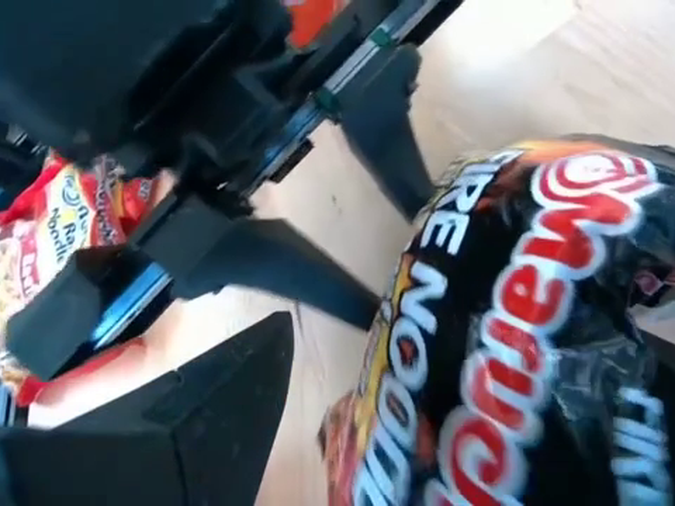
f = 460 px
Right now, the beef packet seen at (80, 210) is twenty-five centimetres from the gripper tips.
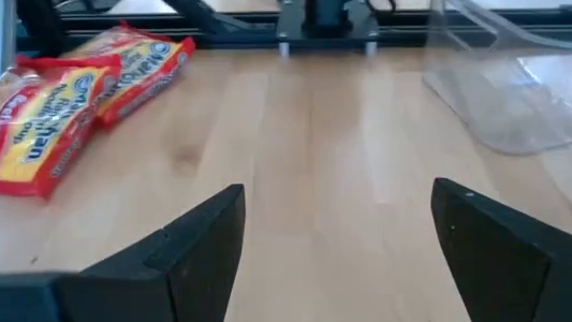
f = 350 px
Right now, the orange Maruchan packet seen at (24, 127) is twenty-nine centimetres from the gripper tips.
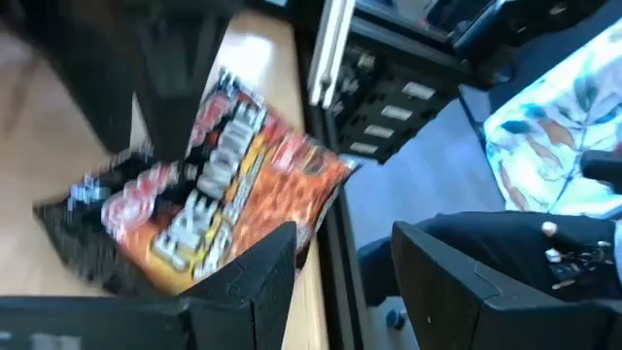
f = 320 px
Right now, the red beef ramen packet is nine centimetres from the gripper tips.
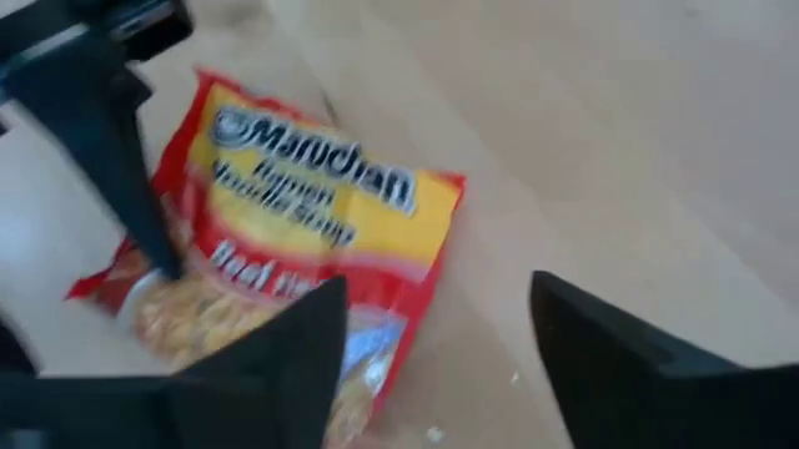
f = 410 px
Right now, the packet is seven centimetres from the gripper tips.
